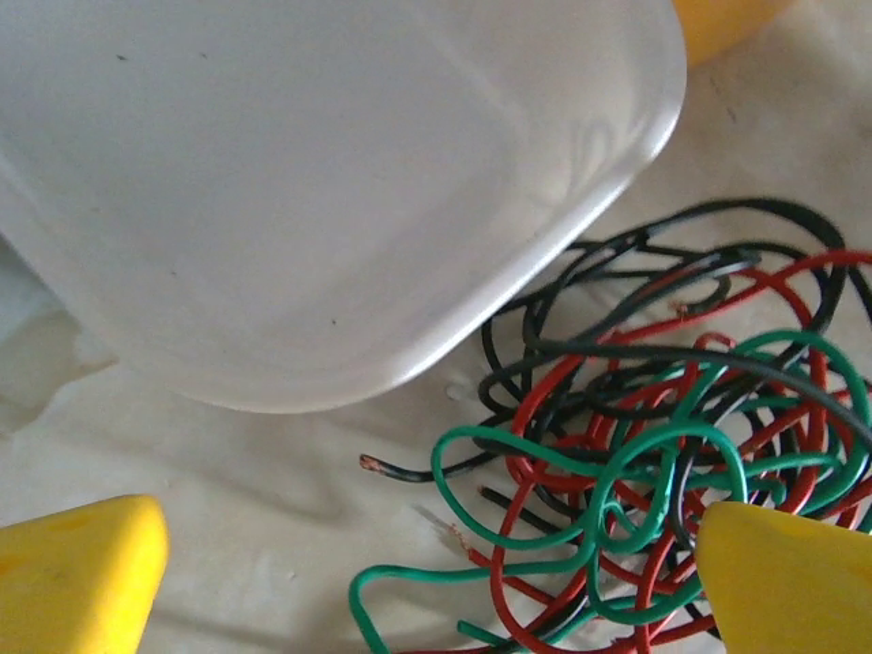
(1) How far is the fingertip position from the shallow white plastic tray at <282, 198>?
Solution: approx 12.6cm
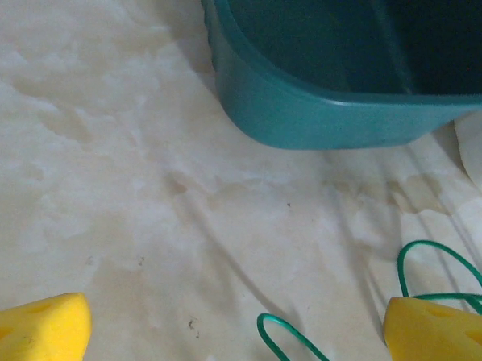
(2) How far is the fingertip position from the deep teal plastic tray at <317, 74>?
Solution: approx 17.1cm
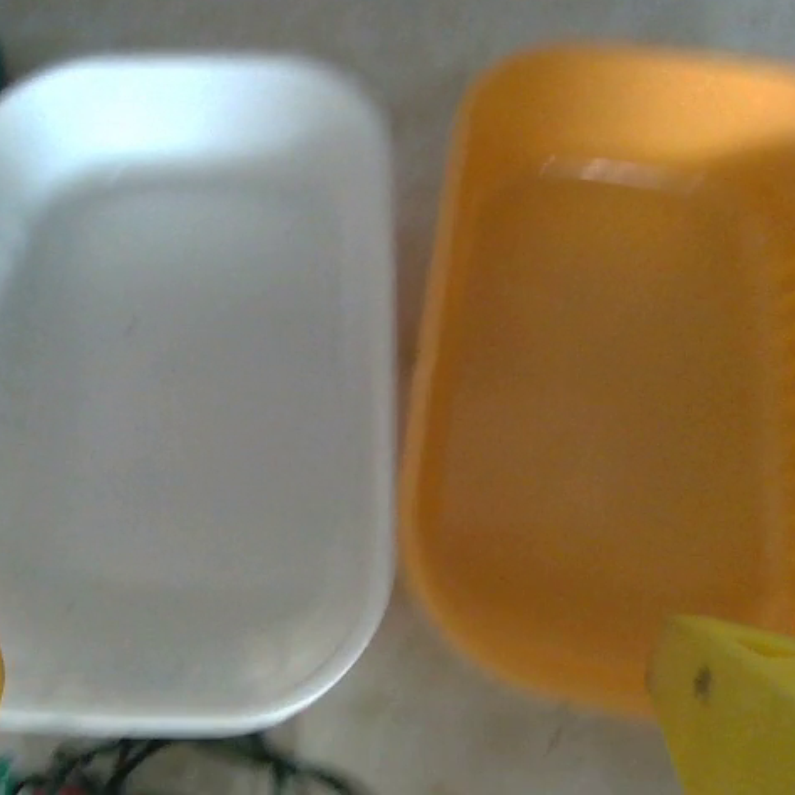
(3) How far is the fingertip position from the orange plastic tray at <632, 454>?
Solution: approx 21.2cm
